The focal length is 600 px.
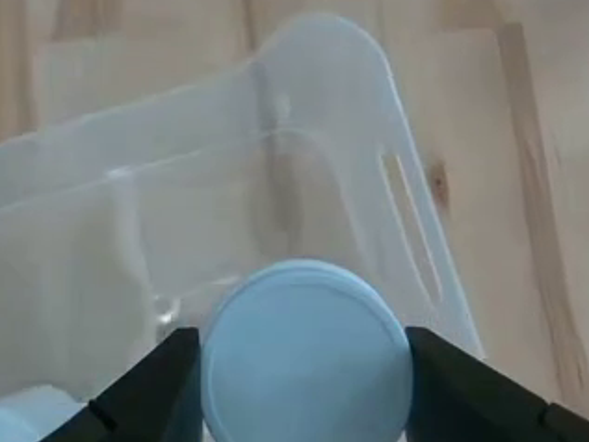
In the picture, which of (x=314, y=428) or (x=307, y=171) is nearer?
(x=314, y=428)

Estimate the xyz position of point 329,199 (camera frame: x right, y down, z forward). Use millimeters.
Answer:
(15, -9, 268)

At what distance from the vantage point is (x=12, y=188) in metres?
0.261

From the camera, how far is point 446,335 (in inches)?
10.28

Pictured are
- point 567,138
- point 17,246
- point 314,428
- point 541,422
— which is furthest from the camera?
point 567,138

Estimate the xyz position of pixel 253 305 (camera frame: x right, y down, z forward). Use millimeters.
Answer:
(-7, 14, 99)

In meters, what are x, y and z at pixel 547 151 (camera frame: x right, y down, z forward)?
(0.111, -0.030, 0.277)

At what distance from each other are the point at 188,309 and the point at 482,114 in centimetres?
15.6

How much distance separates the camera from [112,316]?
0.255 metres

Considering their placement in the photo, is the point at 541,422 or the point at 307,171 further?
the point at 307,171

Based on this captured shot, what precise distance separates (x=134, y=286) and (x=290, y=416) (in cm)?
17.6

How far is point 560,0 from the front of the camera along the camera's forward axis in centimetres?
28.9

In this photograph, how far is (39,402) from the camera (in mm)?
218

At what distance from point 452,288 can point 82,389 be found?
165mm

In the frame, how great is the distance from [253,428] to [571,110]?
24.0cm

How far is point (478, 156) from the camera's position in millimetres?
275

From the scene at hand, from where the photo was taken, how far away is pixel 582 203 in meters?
0.274

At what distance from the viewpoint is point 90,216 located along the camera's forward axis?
0.261 meters

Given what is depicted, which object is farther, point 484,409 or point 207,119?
point 207,119

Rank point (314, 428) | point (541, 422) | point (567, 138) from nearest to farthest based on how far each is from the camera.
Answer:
1. point (541, 422)
2. point (314, 428)
3. point (567, 138)

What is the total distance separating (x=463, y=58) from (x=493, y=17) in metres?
0.024

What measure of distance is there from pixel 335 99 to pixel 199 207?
77mm

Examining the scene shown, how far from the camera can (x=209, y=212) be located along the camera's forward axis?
0.264 metres
